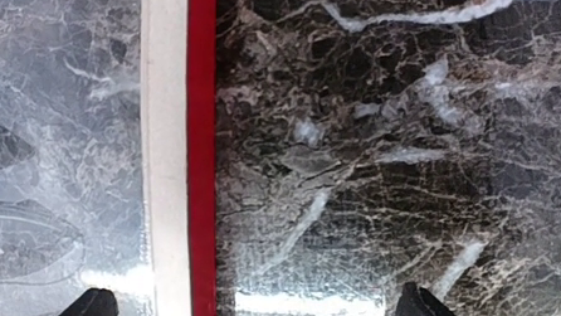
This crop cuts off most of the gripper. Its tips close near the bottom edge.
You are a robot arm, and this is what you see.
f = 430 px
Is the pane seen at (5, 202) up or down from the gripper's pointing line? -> Down.
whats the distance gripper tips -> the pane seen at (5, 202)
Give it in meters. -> 0.151 m.
